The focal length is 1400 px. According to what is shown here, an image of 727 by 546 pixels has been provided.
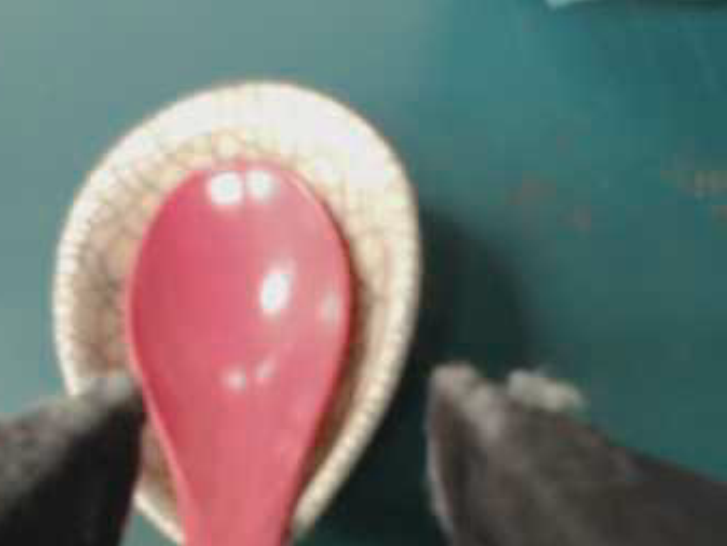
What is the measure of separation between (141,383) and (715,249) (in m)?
0.100

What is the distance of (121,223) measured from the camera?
0.240 metres

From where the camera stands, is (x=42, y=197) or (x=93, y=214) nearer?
(x=93, y=214)

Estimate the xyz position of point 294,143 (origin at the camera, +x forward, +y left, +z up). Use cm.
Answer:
(24.0, 1.2, 2.2)

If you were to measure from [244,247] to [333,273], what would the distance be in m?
0.018

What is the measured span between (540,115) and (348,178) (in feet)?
0.160

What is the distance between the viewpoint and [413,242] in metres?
0.222

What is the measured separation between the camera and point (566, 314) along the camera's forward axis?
9.50 inches

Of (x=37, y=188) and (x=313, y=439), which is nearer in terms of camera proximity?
(x=313, y=439)

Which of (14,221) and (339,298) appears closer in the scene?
(339,298)

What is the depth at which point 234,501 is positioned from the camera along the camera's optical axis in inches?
8.04

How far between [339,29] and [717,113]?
0.077 m

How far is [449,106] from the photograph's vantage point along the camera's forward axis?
0.270 meters

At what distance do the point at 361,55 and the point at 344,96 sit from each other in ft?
0.035

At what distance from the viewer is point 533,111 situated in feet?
0.875

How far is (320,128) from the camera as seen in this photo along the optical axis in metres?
0.238

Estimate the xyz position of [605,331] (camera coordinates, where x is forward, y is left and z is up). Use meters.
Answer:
(0.238, -0.041, -0.010)

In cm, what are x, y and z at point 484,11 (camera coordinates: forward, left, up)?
(28.2, -2.4, 5.1)

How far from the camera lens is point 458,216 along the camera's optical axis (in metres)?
0.256

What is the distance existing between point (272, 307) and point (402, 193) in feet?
0.092

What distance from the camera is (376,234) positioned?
23.0 cm
